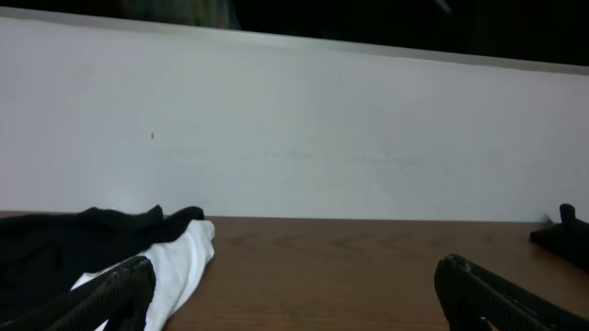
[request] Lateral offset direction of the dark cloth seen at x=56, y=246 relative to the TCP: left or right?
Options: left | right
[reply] left
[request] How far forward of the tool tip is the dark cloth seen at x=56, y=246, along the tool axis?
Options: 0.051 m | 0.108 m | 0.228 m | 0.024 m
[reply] 0.228 m
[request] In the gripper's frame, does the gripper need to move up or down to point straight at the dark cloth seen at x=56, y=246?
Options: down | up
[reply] down
